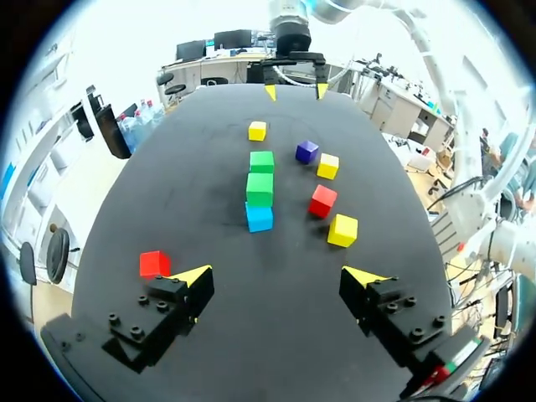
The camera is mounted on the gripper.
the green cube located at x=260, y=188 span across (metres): 0.031
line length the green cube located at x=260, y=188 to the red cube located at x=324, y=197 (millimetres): 94
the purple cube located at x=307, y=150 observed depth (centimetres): 29.9
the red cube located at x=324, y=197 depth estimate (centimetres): 23.8
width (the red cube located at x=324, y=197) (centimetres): 3.0
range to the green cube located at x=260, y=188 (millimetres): 201
